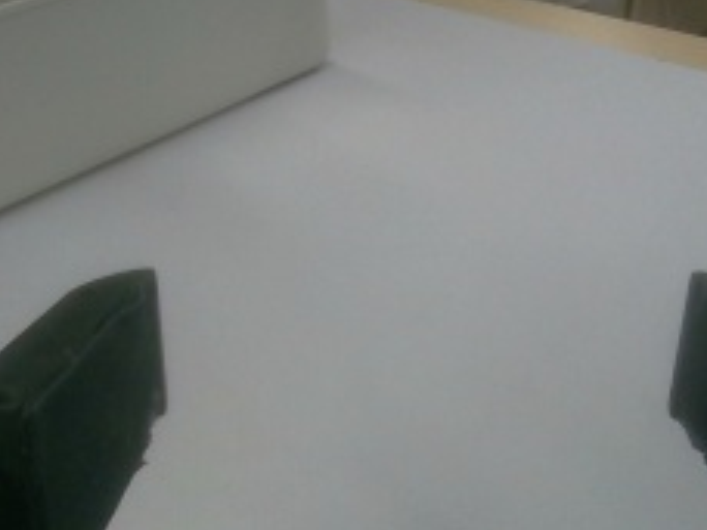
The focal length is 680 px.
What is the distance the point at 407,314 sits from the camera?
260 millimetres

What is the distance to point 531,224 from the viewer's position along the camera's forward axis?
0.967 feet

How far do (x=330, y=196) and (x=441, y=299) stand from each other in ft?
0.294

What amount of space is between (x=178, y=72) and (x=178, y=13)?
0.031m

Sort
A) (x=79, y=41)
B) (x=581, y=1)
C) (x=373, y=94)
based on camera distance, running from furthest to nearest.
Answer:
1. (x=581, y=1)
2. (x=373, y=94)
3. (x=79, y=41)

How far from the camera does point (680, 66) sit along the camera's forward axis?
39.5 cm

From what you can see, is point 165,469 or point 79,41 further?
point 79,41

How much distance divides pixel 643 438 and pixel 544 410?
31mm

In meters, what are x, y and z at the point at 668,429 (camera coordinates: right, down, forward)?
(0.098, 0.051, 0.210)

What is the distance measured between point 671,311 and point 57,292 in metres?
0.248

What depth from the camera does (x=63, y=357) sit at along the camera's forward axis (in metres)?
0.072

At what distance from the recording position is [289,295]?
275 mm

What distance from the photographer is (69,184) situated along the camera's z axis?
1.181ft

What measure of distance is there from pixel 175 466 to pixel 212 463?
0.012 metres

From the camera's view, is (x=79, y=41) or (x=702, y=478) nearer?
(x=702, y=478)

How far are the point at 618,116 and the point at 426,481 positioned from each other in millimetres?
244

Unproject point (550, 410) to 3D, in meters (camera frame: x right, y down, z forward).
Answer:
(0.064, 0.048, 0.220)

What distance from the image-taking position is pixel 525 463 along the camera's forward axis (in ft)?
0.677

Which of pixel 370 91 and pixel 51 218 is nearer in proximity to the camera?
pixel 51 218

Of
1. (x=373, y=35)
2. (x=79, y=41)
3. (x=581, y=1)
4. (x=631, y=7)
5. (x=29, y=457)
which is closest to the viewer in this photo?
(x=29, y=457)

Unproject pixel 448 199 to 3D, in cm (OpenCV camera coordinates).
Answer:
(4.4, -3.1, 31.6)

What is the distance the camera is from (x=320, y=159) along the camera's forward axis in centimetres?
35.4

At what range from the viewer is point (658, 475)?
0.651 ft
